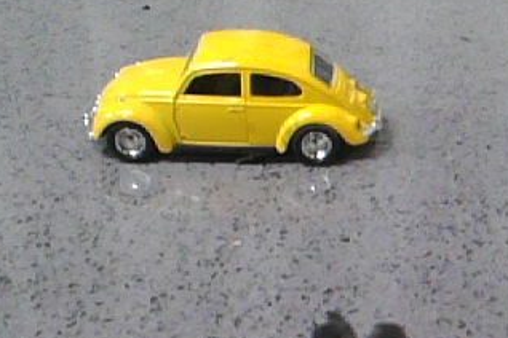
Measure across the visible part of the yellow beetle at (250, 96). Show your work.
Actual size ≈ 10.4 cm
Endpoints: (100, 95), (373, 98)
Size in pixels = √((373 − 100)² + (98 − 95)²) = 273 px
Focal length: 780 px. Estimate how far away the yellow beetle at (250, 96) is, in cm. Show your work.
Distance from the camera = focal length × actual size ÷ size in pixels = 780 × 10.4 ÷ 273 = 29.7 cm
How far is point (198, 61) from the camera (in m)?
0.28
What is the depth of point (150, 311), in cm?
22.2
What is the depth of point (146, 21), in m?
0.42
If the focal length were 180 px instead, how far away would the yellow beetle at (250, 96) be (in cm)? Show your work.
Distance from the camera = focal length × actual size ÷ size in pixels = 180 × 10.4 ÷ 273 = 6.9 cm
